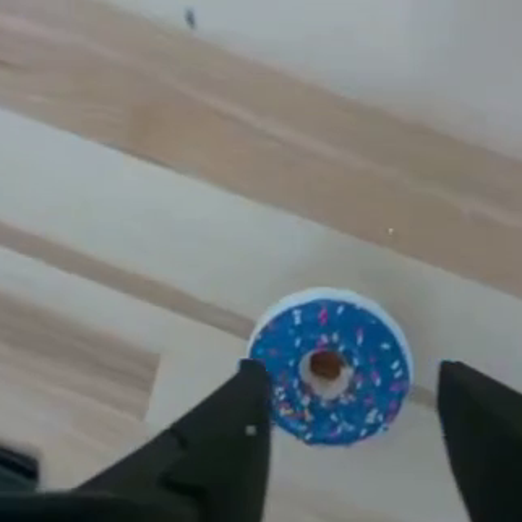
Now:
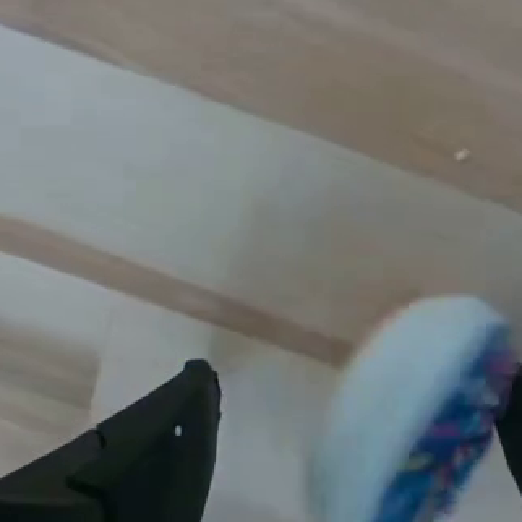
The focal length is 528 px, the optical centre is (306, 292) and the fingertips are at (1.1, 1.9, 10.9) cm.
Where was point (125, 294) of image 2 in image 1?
[169, 310]
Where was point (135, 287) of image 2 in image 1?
[174, 306]
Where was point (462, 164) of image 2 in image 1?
[393, 236]
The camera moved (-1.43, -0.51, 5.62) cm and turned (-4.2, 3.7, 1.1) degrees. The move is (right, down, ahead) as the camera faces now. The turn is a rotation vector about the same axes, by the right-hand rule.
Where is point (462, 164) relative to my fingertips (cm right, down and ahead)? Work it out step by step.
Same point in image 1: (393, 236)
Lens distortion: small
With the camera's turn undone = (393, 236) rotated by (4.2, -3.7, -1.1) degrees = (358, 196)
Disparity in x = 358 - 462 = -104 px
Pixels from centre = 358 - 306 = 52 px
Depth = (focal length * move right - pixels from centre * move ahead) / disparity = (528 * (-1.43) - 52 * 5.62) / (-104) = (-755.04 - 292.24) / (-104) = -1047.28 / (-104) = 10.1 cm
Right of the camera = (x - centre x) * depth / focal length = (462 - 306) * 10.1 / 528 = 3.0 cm
Down from the camera = (y - centre y) * depth / focal length = (164 - 292) * 10.1 / 528 = -2.4 cm
Offset = (right, down, depth) - fingertips = (3.0, -2.4, 10.1) - (1.1, 1.9, 10.9) = (1.9, -4.3, -0.8) cm
Is that point where the fingertips would close? no
